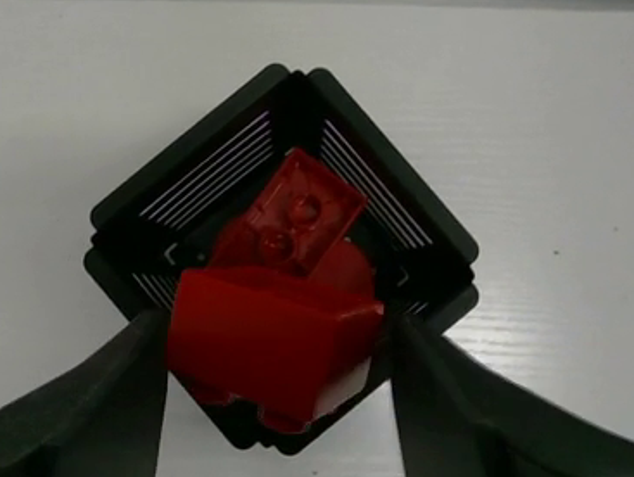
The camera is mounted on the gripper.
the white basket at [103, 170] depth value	No white basket in view
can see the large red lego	True
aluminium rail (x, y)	Can't see any aluminium rail
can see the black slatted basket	True
